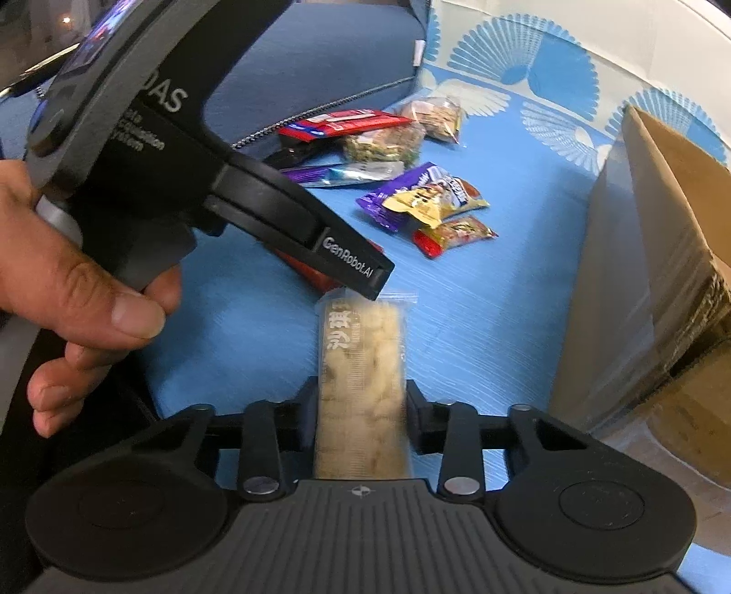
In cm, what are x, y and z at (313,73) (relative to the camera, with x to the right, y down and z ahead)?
(-5.3, -25.0, 30.3)

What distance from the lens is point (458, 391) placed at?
174mm

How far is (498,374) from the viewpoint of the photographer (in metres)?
0.181

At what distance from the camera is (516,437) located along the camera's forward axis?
2.96 inches

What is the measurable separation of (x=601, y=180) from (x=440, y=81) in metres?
0.386

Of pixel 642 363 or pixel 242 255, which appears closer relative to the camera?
pixel 642 363

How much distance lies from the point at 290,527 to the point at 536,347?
19.2cm

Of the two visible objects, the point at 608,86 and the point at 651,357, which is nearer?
the point at 651,357

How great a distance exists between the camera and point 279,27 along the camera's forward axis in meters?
0.249

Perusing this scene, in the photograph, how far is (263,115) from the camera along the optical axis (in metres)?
0.280

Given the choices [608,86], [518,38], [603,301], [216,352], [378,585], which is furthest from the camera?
[518,38]

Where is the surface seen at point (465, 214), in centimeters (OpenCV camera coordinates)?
(8.8, -7.9, 27.4)

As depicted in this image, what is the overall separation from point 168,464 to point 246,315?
145 millimetres

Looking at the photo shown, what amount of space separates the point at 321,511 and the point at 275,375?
12.9 cm

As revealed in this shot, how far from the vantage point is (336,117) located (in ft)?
1.033

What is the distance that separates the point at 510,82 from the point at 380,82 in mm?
241

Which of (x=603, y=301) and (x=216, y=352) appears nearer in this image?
(x=603, y=301)

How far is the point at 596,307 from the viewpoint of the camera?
15.5 cm

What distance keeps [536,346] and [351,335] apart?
0.424ft

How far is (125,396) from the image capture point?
150 mm

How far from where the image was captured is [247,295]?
0.207m

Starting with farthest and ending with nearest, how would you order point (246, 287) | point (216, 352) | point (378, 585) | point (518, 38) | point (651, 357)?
1. point (518, 38)
2. point (246, 287)
3. point (216, 352)
4. point (651, 357)
5. point (378, 585)

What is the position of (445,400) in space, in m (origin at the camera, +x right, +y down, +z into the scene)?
(0.043, 0.048, 0.169)
